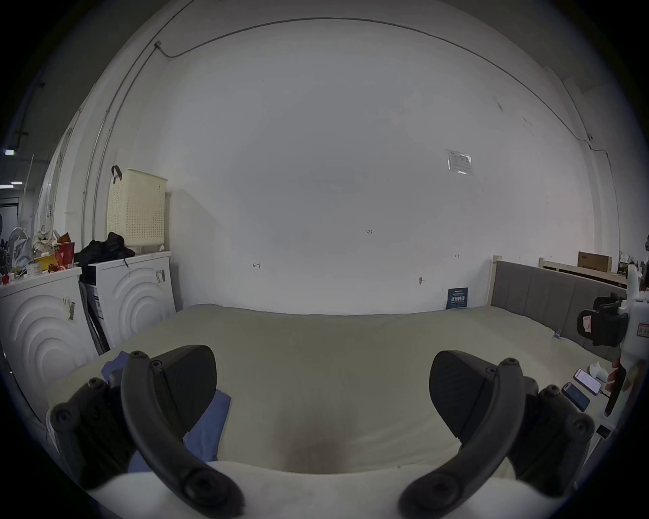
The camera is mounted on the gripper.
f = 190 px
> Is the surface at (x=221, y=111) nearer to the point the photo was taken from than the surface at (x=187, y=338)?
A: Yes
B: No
B: No
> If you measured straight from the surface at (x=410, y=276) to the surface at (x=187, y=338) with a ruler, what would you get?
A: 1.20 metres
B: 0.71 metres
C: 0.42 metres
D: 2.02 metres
A: 1.20 metres
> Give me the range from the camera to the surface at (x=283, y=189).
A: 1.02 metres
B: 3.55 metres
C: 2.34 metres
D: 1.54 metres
A: 1.02 metres
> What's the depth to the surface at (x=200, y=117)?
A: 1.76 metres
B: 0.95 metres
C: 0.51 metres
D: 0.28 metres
B: 0.95 metres
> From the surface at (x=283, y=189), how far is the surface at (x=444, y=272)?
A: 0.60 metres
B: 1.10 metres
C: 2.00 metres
B: 1.10 metres
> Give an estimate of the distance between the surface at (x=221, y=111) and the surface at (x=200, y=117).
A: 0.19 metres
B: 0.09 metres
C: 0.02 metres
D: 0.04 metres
A: 0.19 metres
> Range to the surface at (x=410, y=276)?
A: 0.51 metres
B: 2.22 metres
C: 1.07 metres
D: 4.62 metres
C: 1.07 metres
